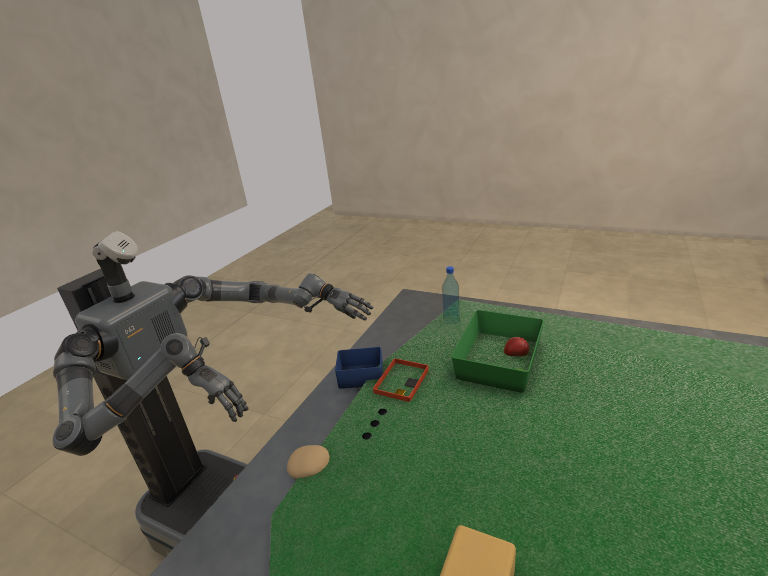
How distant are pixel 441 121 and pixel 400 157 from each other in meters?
0.679

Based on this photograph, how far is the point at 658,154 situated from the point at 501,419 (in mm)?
4038

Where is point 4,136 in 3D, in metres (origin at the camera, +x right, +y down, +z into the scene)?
(-3.603, -1.438, 4.246)

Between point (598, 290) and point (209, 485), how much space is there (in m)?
3.226

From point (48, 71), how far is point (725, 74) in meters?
6.373

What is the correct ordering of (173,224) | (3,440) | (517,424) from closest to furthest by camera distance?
(517,424) < (3,440) < (173,224)

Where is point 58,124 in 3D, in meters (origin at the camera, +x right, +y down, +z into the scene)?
(-3.380, -1.698, 4.644)

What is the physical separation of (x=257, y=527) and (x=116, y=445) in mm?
1901

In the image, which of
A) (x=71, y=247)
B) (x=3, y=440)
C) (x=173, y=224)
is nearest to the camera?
(x=3, y=440)

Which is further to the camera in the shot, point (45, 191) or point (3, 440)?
point (45, 191)

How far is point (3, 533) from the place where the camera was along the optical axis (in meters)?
2.208

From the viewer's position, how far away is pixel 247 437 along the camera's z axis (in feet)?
8.622

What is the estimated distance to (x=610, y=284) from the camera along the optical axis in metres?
3.815

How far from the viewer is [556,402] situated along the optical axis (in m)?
1.534

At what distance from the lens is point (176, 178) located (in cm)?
598.4

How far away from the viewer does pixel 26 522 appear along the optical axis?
88.65 inches

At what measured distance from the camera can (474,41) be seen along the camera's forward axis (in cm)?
458.9

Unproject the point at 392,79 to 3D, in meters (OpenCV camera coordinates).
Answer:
(0.097, -2.390, 5.127)

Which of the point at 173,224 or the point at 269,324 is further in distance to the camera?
the point at 173,224

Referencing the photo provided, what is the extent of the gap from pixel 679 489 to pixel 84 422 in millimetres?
1604

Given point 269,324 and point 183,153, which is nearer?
point 269,324

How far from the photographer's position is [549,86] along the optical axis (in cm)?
448.0

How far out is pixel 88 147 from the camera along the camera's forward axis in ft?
16.193
